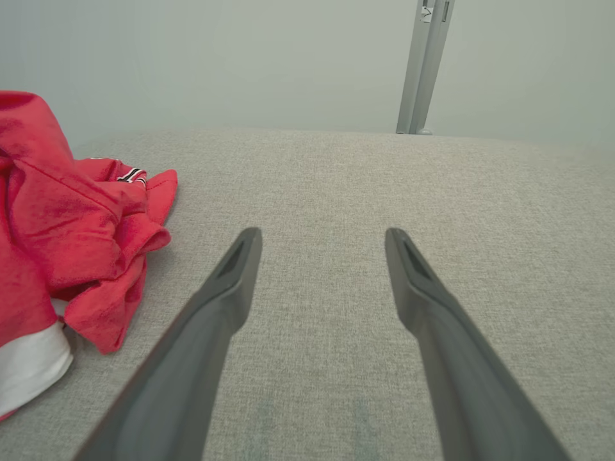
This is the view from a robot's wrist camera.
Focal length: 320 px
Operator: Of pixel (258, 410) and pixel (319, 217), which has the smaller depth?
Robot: Pixel (258, 410).
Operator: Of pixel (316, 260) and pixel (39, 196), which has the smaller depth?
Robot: Pixel (39, 196).
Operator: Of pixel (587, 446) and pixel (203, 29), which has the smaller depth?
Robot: Pixel (587, 446).
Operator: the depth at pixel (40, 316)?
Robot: ~0.155 meters.
